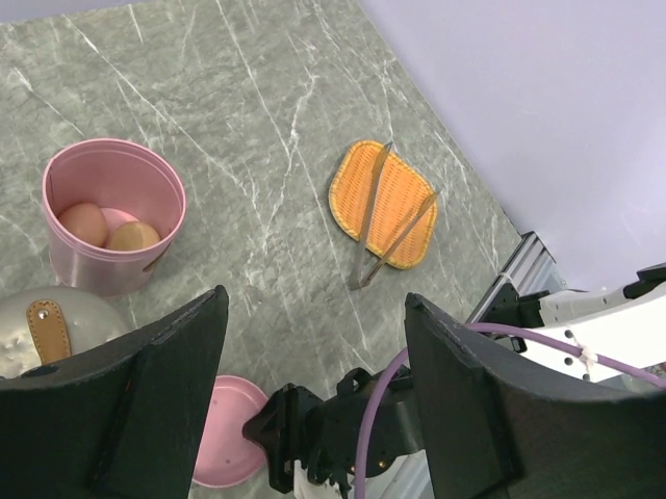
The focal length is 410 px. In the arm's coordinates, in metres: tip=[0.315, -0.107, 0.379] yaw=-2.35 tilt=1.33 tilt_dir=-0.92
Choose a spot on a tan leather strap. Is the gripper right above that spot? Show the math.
Tan leather strap: pixel (47, 324)
Spot straight below the gripper: (159, 384)
Error right in the picture ≈ -0.100 m
Error up in the picture ≈ 0.018 m
Picture right, in the arm's axes = (cos(yaw), sin(yaw)) = (cos(-2.35), sin(-2.35)) = (-0.703, -0.711)
Picture up, in the arm's axes = (-sin(yaw), cos(yaw)) = (0.711, -0.703)
Move = error right * picture right + error up * picture up = -0.100 * (-0.703, -0.711) + 0.018 * (0.711, -0.703) = (0.083, 0.058) m
Goal = tip + move = (0.315, -0.107) + (0.083, 0.058) = (0.398, -0.049) m
Distance to move = sqrt(0.083^2 + 0.058^2) = 0.101 m
Lined up (within 0.02 m)? 0.101 >= 0.02, so no
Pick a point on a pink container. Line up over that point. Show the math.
Pink container: pixel (114, 174)
Spot straight below the gripper: (159, 384)
Error right in the picture ≈ -0.087 m
Error up in the picture ≈ 0.179 m
Picture right, in the arm's axes = (cos(yaw), sin(yaw)) = (cos(-2.35), sin(-2.35)) = (-0.703, -0.711)
Picture up, in the arm's axes = (-sin(yaw), cos(yaw)) = (0.711, -0.703)
Move = error right * picture right + error up * picture up = -0.087 * (-0.703, -0.711) + 0.179 * (0.711, -0.703) = (0.188, -0.064) m
Goal = tip + move = (0.315, -0.107) + (0.188, -0.064) = (0.503, -0.171) m
Distance to move = sqrt(0.188^2 + (-0.064)^2) = 0.199 m
Already lined up (within 0.02 m)? 0.199 >= 0.02, so no
